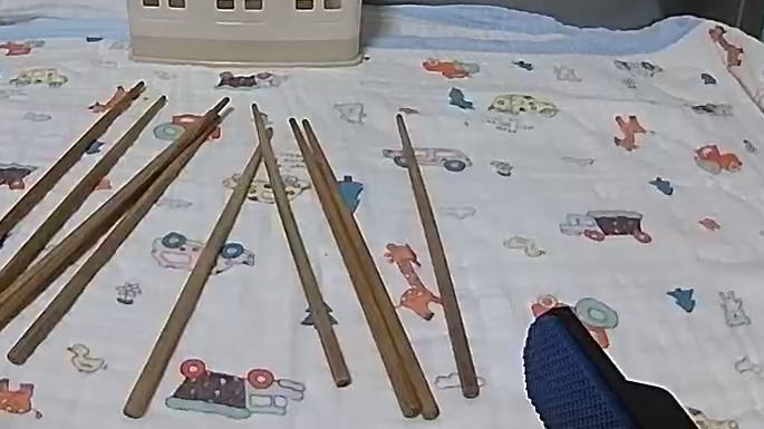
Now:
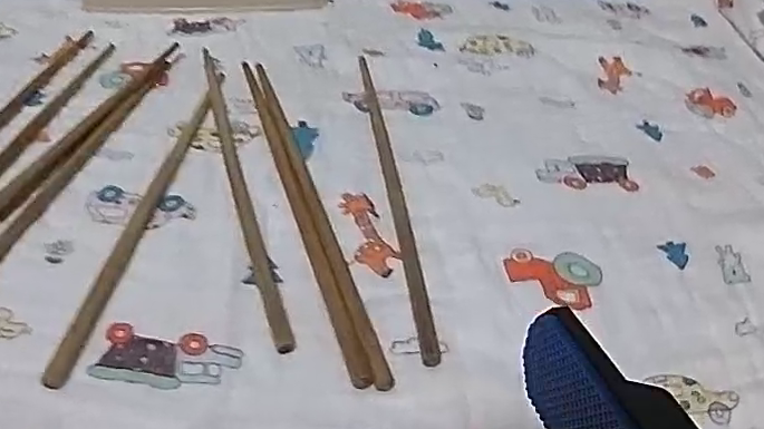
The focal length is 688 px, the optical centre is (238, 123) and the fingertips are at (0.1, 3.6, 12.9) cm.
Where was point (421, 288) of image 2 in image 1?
[460, 330]
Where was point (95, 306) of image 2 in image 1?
[168, 344]
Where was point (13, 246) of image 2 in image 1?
[86, 288]
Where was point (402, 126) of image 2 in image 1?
[438, 181]
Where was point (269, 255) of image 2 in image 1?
[324, 299]
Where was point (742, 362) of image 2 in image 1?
[741, 395]
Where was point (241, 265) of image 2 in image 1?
[299, 308]
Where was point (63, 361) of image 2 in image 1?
[142, 394]
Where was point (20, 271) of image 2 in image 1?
[94, 310]
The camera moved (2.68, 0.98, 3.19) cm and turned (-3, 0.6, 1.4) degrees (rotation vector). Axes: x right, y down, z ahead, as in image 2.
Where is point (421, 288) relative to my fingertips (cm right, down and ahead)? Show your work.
Same point in image 1: (460, 330)
Lens distortion: too large to triangulate
Depth ≈ 27.6 cm
Right of the camera ≈ 7.7 cm
Down from the camera ≈ 7.0 cm
Offset = (right, down, depth) - fingertips = (7.7, 7.0, 27.6) - (0.1, 3.6, 12.9) = (7.6, 3.4, 14.7) cm
Between the fingers? no
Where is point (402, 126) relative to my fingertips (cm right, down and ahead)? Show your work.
Same point in image 1: (438, 181)
Lens distortion: too large to triangulate
Depth ≈ 38.0 cm
Right of the camera = (x - centre x) * depth / focal length = (402 - 238) * 38.0 / 688 = 9.1 cm
Down from the camera = (y - centre y) * depth / focal length = (126 - 123) * 38.0 / 688 = 0.2 cm
Offset = (right, down, depth) - fingertips = (9.1, 0.2, 38.0) - (0.1, 3.6, 12.9) = (9.0, -3.4, 25.1) cm
Between the fingers? no
